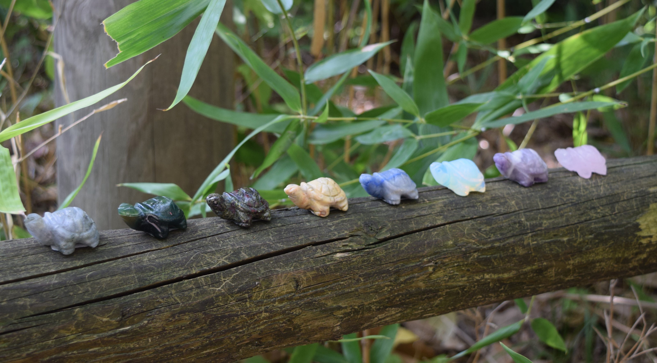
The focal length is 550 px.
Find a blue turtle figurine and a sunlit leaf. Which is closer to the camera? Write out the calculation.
Blue turtle figurine: at (389, 185), depth ~ 41.3 cm
Sunlit leaf: at (548, 112), depth ~ 49.2 cm
Compare the depths: 41.3 < 49.2
Closer: blue turtle figurine
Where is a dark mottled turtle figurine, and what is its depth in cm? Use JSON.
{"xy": [154, 216], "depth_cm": 35.5}
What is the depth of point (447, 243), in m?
0.399
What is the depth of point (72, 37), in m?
0.519
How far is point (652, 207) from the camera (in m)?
0.453
